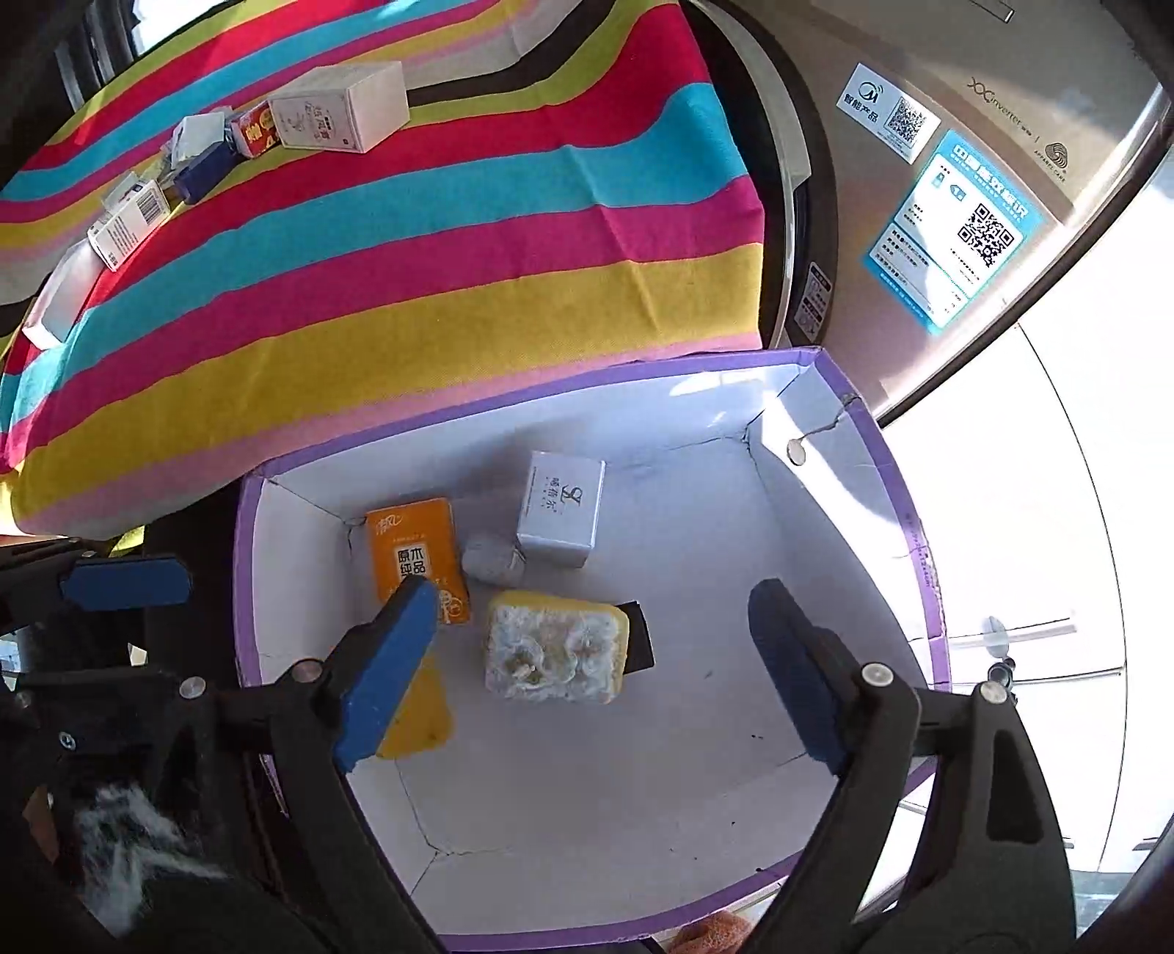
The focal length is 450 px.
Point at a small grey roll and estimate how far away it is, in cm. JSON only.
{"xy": [491, 558], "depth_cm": 22.7}
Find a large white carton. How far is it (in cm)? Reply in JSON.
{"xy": [341, 106], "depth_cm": 17.7}
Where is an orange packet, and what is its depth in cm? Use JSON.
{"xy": [416, 552], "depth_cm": 23.9}
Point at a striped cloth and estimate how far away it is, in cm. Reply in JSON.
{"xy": [454, 242], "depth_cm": 18.3}
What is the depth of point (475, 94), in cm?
25.0
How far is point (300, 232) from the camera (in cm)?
18.1
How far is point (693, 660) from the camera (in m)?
0.26
